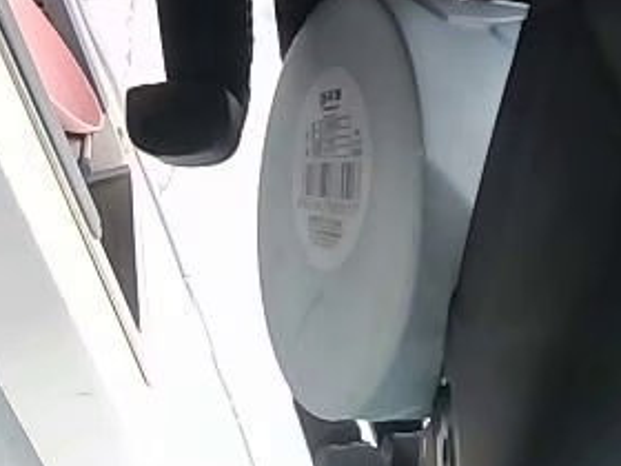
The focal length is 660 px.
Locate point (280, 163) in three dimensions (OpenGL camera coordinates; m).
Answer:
(-0.005, 0.012, -0.115)

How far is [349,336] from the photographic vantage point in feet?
0.304

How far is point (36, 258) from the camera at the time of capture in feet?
0.949

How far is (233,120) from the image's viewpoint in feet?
0.388

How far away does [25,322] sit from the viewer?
0.299 metres

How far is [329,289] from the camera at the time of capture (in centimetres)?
9.8

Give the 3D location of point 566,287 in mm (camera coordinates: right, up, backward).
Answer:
(23, -5, -58)

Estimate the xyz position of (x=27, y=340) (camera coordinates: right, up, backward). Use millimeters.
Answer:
(-123, -46, -302)

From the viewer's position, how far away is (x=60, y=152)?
353 millimetres

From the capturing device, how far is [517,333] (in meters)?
0.065

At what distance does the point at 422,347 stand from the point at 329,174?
0.098 ft

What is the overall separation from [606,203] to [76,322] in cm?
28.7

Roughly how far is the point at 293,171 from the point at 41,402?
0.252 m

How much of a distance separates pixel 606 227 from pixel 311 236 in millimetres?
56

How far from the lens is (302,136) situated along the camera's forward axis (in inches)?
4.22

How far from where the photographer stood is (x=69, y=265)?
32.4 centimetres
